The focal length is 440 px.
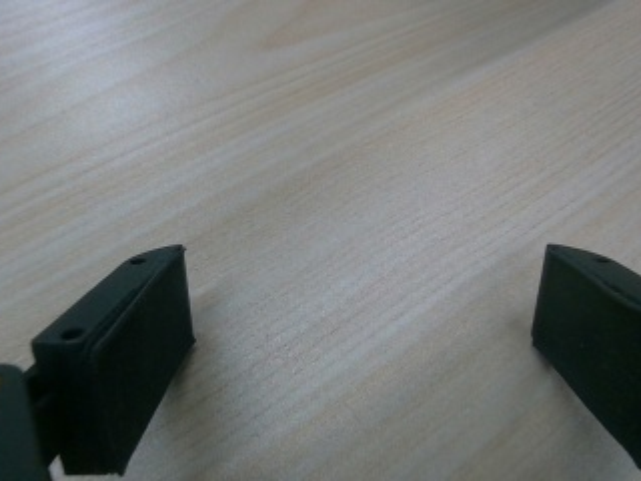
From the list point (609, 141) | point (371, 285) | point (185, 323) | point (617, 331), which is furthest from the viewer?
point (609, 141)

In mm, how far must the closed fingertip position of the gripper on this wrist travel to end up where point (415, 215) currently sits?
24

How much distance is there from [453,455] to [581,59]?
0.482 feet

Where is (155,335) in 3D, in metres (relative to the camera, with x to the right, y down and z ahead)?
(-0.028, 0.016, 0.075)

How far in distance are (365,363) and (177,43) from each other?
5.15 inches

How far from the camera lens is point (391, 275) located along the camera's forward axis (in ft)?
0.379

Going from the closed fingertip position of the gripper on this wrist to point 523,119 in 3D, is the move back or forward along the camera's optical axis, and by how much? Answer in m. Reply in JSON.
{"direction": "forward", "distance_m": 0.030}

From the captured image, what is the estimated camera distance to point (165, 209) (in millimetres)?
125

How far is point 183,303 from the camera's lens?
0.087m

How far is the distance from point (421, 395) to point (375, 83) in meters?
0.103

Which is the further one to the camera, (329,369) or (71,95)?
(71,95)

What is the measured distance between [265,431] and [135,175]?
0.270 ft

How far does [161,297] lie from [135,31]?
128 mm

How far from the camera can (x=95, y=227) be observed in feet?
0.399

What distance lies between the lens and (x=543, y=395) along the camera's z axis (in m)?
0.101

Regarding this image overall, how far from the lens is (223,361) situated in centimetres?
10.5

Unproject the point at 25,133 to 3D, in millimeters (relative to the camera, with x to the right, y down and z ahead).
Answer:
(-93, -34, 138)

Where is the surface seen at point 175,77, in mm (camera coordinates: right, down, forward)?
(-50, -56, 150)

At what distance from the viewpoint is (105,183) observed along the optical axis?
5.07 inches

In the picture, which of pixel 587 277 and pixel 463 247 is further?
pixel 463 247

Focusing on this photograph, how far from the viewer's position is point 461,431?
97 mm

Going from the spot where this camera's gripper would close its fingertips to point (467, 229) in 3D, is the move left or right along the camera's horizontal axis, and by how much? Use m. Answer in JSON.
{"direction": "right", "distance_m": 0.030}

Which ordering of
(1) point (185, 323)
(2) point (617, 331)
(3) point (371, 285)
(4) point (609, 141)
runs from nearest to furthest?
(2) point (617, 331) → (1) point (185, 323) → (3) point (371, 285) → (4) point (609, 141)

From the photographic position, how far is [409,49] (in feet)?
0.520

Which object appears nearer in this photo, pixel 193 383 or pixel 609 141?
pixel 193 383

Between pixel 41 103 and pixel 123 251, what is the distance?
0.219 ft

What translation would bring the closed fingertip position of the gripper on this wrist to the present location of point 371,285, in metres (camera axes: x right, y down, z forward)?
(0.001, 0.004, 0.001)
